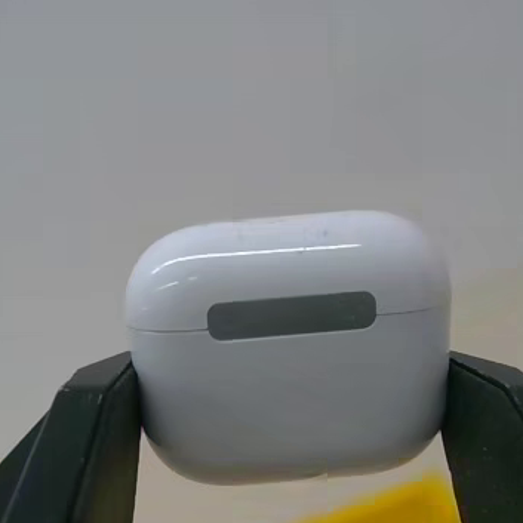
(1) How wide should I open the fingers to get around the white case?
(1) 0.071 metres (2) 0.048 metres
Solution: 2
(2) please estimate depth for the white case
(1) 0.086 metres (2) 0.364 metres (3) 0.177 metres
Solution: 1
